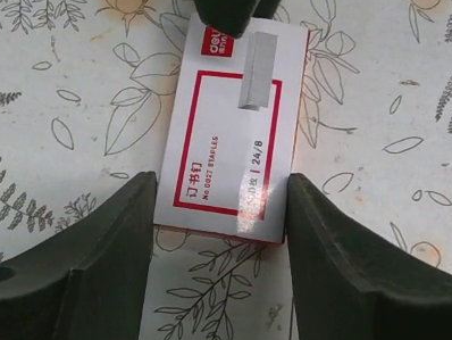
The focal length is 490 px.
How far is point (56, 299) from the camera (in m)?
0.060
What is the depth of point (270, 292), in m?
0.145
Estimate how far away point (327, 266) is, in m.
0.083
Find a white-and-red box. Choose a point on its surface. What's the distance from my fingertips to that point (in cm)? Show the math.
Where the fingertips would meet: pixel (222, 181), depth ~ 14.9 cm
White-and-red box: pixel (228, 154), depth ~ 14.7 cm
Ahead = object depth - fingertip depth = 14.7 - 14.9 = -0.2 cm
Right of the fingertips ~ 0.2 cm
Down from the fingertips ~ -0.9 cm
Total distance = sqrt(ahead**2 + right**2 + down**2) = sqrt((-0.2)**2 + 0.2**2 + (-0.9)**2) = 0.9 cm
